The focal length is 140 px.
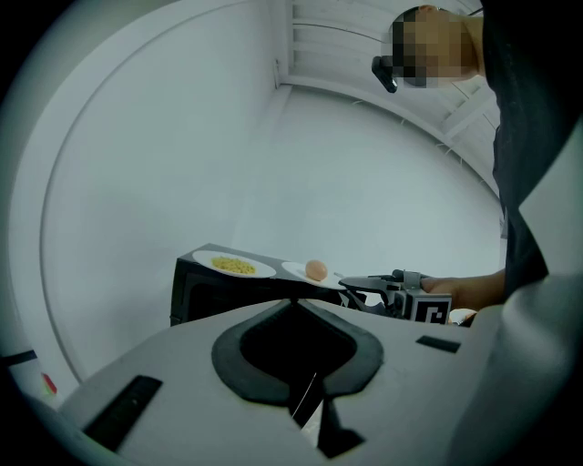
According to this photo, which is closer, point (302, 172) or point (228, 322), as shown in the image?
point (228, 322)

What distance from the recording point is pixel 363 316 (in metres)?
0.077

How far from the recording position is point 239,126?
2.653ft

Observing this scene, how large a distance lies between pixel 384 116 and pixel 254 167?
1.588m

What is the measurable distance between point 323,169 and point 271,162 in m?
0.428

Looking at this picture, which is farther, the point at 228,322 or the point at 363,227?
the point at 363,227

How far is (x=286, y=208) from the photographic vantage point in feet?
3.312

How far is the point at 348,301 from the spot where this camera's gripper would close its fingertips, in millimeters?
176

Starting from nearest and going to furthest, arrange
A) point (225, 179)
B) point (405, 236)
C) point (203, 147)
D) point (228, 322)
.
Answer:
1. point (228, 322)
2. point (203, 147)
3. point (225, 179)
4. point (405, 236)

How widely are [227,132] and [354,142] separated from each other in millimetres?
1073

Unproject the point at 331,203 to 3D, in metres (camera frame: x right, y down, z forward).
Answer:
(0.282, -0.220, 1.018)

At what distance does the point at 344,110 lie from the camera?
1.125 meters

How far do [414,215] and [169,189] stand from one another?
1734 mm

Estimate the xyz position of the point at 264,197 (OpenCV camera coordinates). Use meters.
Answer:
(-0.225, -0.268, 1.015)

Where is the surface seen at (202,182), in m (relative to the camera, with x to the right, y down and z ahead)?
(-0.512, -0.278, 0.663)

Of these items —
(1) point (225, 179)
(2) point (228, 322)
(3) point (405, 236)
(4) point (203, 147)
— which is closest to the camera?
(2) point (228, 322)

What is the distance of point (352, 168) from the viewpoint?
1052mm

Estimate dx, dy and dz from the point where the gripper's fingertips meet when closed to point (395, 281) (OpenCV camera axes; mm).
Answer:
(182, 40, 105)

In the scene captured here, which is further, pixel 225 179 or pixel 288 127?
pixel 288 127

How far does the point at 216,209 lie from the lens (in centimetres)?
83.9

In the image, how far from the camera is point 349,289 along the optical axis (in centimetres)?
24.4

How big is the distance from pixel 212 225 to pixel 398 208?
147.6 centimetres

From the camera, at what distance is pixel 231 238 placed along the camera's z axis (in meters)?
0.956

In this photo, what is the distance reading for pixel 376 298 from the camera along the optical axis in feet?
3.015

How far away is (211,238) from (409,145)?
2111 millimetres

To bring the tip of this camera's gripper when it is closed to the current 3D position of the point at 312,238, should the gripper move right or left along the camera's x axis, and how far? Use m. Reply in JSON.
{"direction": "right", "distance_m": 0.128}

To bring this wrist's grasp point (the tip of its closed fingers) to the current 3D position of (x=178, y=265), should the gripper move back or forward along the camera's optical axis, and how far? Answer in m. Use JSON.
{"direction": "forward", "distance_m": 0.071}
